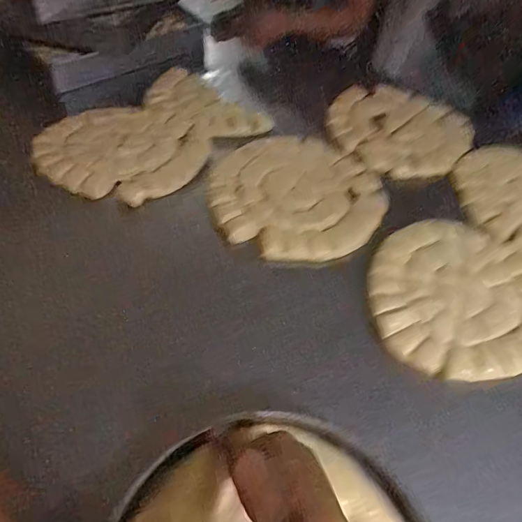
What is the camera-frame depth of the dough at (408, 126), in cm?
89.7
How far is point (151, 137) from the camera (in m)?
0.783
